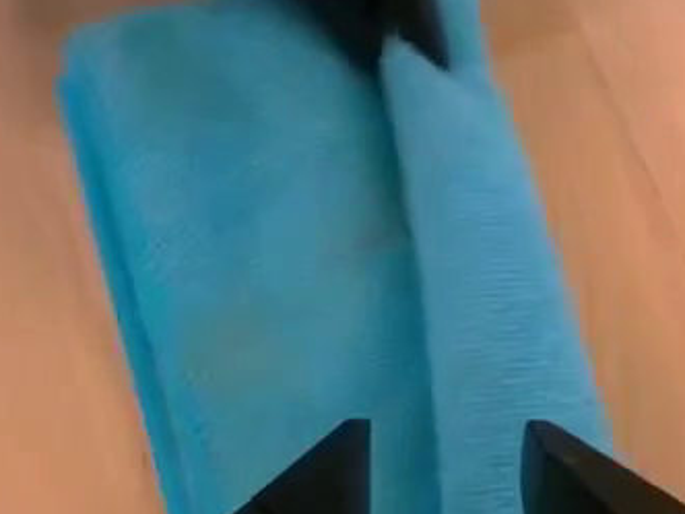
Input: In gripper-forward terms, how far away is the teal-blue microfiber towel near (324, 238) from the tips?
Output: Projected onto the approach axis, the distance from the fingertips to the teal-blue microfiber towel comes to 2.7 inches.
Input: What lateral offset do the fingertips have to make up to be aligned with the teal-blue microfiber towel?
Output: Measured left/right from the fingertips, the teal-blue microfiber towel sits 1.0 inches left.
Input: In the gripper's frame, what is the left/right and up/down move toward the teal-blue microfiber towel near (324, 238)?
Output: In the gripper frame, pointing the fingers straight at the teal-blue microfiber towel near (324, 238) calls for a shift of 1.0 inches left and 0.8 inches up.
